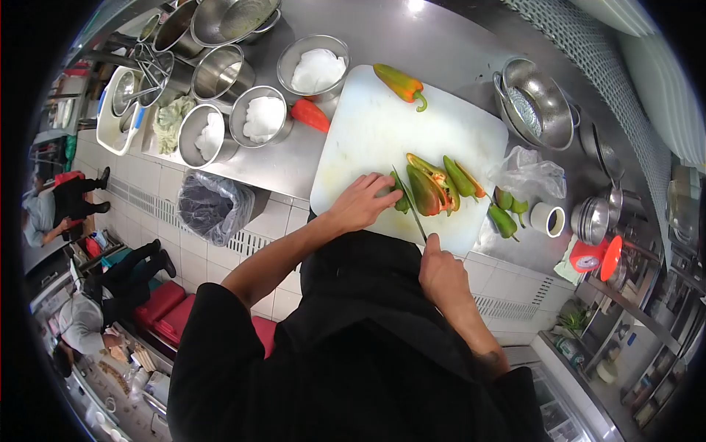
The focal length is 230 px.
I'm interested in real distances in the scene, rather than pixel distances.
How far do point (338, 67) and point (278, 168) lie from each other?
10.05 inches

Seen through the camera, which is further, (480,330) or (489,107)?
(489,107)

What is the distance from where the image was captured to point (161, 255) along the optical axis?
55.26 inches

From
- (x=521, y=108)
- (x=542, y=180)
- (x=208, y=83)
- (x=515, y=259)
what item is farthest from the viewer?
(x=515, y=259)

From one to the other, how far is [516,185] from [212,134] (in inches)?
25.88

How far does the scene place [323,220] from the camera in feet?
1.360

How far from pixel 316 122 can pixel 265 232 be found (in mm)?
1166

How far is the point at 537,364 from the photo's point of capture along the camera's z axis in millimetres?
1620

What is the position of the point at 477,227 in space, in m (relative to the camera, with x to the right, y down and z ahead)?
(0.251, 0.002, 0.496)

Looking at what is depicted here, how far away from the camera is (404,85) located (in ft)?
1.216

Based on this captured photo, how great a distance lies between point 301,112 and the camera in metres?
0.400

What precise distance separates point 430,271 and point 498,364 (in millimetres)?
210

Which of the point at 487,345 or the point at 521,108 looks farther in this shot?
the point at 521,108

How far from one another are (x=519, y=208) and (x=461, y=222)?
0.172 metres

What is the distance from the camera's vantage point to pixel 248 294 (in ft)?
1.048

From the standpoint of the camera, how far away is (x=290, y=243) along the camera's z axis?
38.0 centimetres

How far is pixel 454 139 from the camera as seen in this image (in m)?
0.442

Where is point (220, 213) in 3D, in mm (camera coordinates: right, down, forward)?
(-746, -65, 947)

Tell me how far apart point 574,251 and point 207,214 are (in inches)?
60.42

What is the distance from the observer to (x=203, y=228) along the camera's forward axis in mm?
823

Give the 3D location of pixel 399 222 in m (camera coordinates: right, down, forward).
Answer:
(0.063, -0.010, 0.496)

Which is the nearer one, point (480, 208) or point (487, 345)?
point (487, 345)

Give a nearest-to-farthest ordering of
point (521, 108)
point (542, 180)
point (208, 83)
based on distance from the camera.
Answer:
1. point (542, 180)
2. point (208, 83)
3. point (521, 108)
